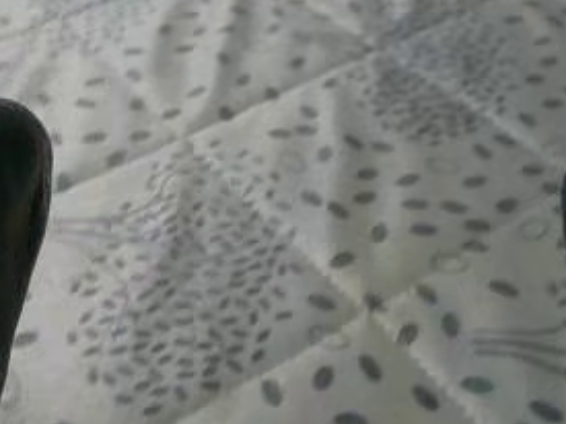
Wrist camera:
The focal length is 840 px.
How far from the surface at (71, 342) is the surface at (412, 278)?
Roughly 108 millimeters.

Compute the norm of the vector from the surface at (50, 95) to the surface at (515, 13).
Roughly 212 millimeters.

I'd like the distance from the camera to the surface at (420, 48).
Roughly 358 millimeters.

